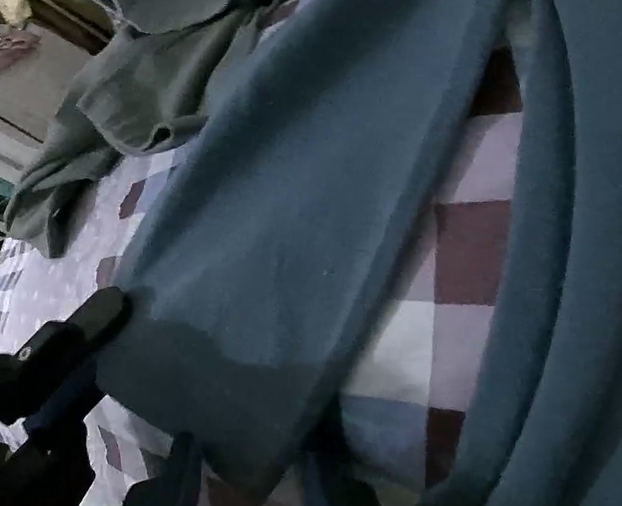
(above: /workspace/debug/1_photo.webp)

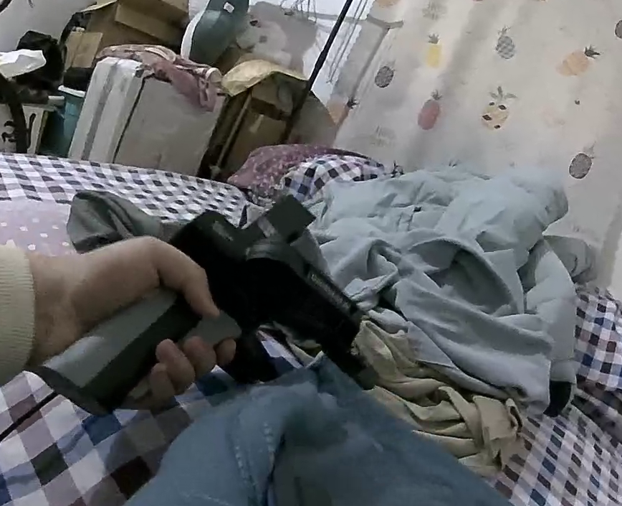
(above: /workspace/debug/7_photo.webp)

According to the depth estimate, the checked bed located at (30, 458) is 22.7 cm from the camera.
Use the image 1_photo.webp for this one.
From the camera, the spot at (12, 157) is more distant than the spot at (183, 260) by 91.2 cm.
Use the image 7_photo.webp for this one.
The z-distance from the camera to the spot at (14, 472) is 21.6 cm.
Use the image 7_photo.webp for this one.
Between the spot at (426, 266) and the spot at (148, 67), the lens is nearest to the spot at (426, 266).
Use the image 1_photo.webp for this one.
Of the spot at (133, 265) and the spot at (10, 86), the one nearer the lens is the spot at (133, 265).
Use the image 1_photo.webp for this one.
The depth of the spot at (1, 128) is 94.1 cm.
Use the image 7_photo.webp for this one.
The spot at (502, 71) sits 139.7 cm from the camera.
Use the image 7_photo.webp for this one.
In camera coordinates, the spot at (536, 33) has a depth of 131.5 cm.
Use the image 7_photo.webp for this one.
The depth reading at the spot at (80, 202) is 47.3 cm.
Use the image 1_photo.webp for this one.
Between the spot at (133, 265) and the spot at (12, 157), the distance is 123.5 cm.
